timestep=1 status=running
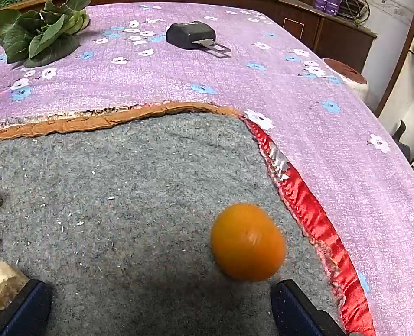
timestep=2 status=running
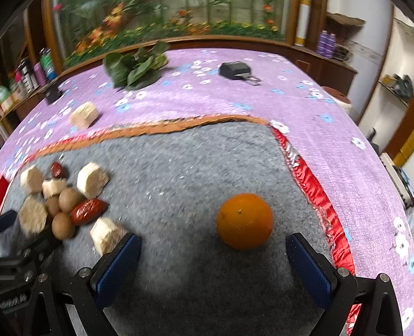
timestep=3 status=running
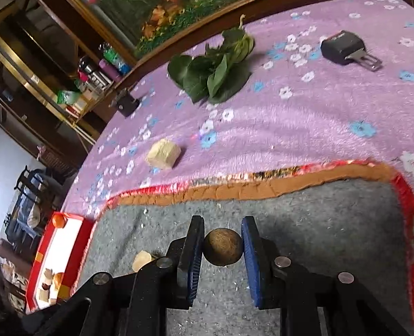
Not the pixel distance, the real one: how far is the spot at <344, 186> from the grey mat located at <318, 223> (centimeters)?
Best guess: 3.1 cm.
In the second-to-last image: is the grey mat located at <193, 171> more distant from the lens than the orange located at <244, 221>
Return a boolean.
true
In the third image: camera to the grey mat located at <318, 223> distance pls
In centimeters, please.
The grey mat located at <318, 223> sits about 12.4 cm away.
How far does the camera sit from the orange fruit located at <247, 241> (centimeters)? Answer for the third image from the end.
Depth: 10.0 cm.
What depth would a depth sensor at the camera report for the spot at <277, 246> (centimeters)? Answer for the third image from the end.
It's roughly 10.2 cm from the lens.
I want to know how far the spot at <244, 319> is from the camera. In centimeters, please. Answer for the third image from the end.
Depth: 9.9 cm.
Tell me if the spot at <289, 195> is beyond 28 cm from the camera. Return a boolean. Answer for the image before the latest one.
false
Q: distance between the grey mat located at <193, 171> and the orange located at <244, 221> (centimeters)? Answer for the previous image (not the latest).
6.9 cm
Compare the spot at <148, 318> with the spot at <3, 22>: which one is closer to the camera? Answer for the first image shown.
The spot at <148, 318>, by the look of it.
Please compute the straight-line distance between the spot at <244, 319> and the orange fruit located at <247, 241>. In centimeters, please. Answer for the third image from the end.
Around 3.5 cm.
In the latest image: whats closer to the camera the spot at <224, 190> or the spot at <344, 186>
The spot at <344, 186>, by the look of it.
